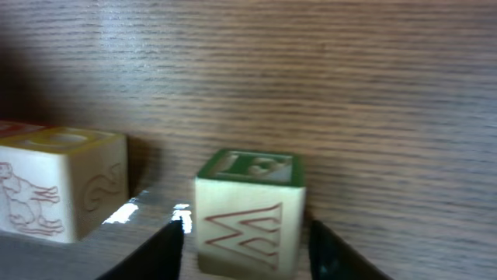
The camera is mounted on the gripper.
If you reflected this image in a mirror held along its side edge, would the reflection show the cube at pixel 249,181 to the left or right of the animal drawing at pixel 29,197?
=> left
If this photo were mirrored horizontally, which would appear on the right, the cube at pixel 249,181 or the animal drawing?
=> the animal drawing
